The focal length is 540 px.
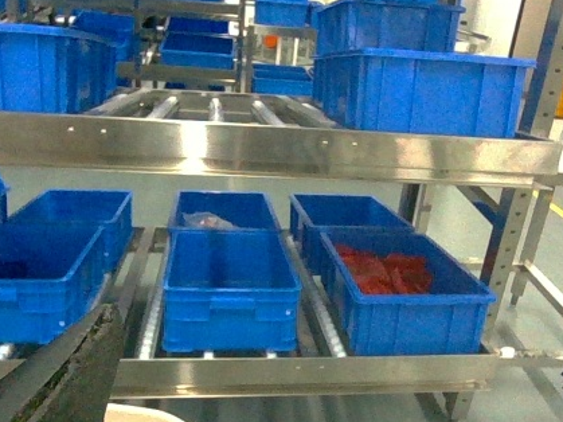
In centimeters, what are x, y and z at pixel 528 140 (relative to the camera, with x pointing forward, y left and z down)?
(116.5, -53.5, -15.3)

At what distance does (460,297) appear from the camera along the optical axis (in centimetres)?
131.3

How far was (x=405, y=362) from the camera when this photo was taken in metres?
1.31

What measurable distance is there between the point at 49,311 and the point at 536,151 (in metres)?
1.13

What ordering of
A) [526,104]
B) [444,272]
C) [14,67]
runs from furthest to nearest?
[444,272], [526,104], [14,67]

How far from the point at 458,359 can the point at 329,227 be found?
615 mm

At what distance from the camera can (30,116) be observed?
96.9cm

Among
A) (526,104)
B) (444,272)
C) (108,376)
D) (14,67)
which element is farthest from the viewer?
(444,272)

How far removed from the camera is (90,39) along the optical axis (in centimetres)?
107.8

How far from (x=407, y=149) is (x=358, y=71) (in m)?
0.19

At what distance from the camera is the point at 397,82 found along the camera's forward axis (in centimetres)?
108.2

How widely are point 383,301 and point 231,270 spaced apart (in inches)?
23.82

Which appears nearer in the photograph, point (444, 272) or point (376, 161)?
point (376, 161)

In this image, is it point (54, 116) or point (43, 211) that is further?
point (43, 211)

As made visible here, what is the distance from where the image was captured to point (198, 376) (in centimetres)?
125.5

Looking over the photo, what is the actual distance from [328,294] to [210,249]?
401mm

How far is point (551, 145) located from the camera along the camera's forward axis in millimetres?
1102

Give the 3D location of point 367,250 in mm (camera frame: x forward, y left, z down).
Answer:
(1803, -285, 131)

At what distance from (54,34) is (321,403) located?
126.8cm

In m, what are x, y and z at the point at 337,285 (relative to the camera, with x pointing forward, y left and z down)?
(1.499, -0.155, 0.206)

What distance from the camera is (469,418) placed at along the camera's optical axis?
5.394 ft

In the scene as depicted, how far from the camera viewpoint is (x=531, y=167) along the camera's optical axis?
112.9 centimetres

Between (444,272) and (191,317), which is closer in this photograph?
(191,317)
